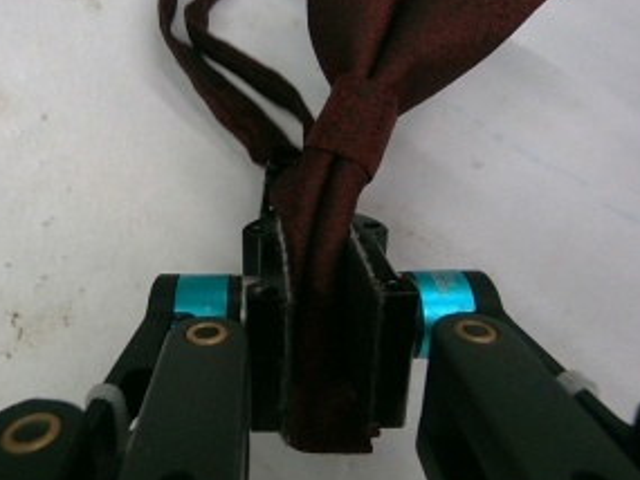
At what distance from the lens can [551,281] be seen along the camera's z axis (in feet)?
0.418

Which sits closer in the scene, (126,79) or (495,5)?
(495,5)

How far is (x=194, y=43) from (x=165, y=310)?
104 millimetres

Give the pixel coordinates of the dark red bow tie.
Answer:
[346,137]

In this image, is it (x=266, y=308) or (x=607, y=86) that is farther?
(x=607, y=86)

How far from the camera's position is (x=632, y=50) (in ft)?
0.499

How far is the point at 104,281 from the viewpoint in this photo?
12.3 centimetres

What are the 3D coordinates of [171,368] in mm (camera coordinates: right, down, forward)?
(-19, 17, 61)

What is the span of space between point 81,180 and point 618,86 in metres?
0.155

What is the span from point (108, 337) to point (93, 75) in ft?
0.276

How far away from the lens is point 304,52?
150 millimetres

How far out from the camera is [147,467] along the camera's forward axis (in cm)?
4.6

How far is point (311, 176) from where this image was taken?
8.9 centimetres

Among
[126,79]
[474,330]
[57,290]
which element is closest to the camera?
[474,330]

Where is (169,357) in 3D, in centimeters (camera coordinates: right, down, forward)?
(-2.0, 1.6, 6.3)

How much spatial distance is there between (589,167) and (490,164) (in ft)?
0.083

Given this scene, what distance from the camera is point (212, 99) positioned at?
0.143m

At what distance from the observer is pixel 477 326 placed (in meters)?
0.074
